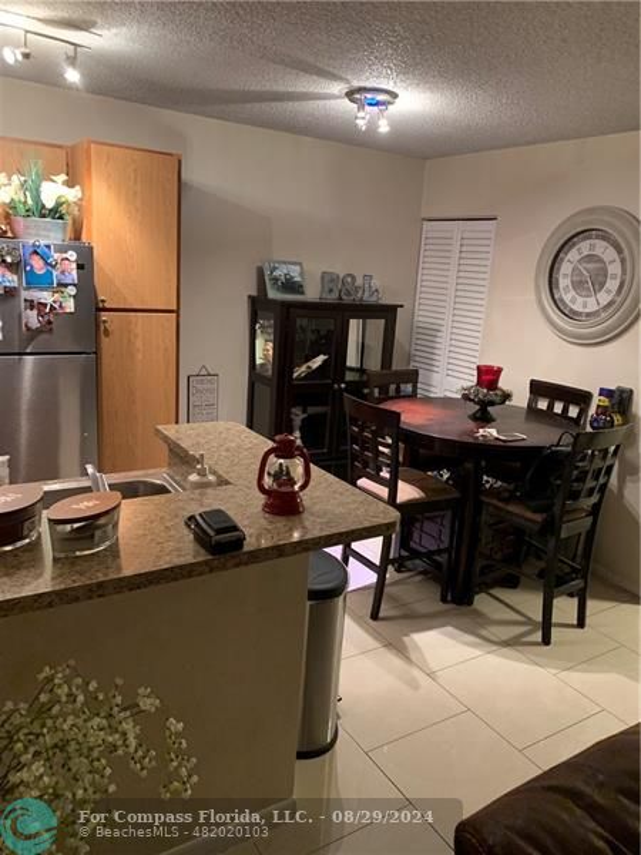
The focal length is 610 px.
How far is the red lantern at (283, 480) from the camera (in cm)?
153.2
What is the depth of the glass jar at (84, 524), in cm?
125.3
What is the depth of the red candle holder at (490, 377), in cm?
330.1
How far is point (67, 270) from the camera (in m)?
2.922
